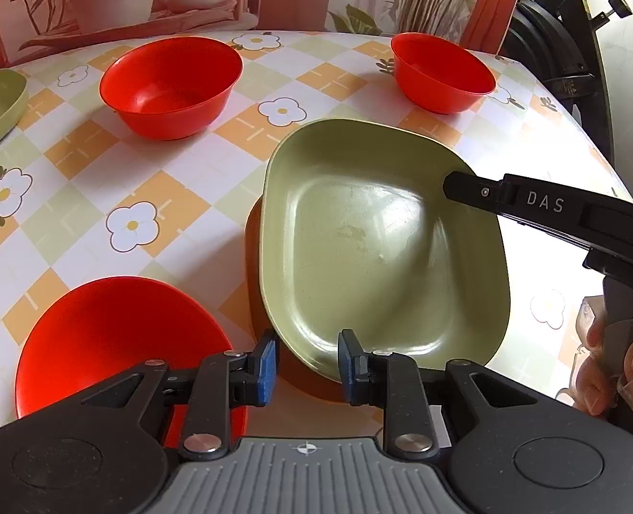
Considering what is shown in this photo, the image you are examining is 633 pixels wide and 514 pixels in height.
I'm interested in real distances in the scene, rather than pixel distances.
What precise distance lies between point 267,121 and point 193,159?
0.245 ft

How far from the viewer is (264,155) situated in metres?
0.28

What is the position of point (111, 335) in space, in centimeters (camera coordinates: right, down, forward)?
(-10.9, 4.2, 16.6)

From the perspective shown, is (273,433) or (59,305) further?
(273,433)

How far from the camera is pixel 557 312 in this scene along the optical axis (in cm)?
25.0

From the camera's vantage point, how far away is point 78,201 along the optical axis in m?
0.23

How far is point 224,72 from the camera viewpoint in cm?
27.1

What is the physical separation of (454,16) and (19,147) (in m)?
0.72

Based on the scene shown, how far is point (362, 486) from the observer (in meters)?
0.05

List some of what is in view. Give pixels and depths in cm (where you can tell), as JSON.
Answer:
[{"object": "orange plate", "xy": [253, 235]}, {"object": "green plate", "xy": [376, 240], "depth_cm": 19.6}]

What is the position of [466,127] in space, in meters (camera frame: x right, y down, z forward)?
(0.161, -0.137, 0.342)

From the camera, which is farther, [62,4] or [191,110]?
[62,4]

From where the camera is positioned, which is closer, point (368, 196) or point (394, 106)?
point (368, 196)

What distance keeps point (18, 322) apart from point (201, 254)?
0.14 metres

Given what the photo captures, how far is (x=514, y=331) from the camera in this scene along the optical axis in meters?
0.24

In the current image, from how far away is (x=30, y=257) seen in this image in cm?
20.0

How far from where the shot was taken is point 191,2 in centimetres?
41.0

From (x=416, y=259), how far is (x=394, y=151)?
0.06m
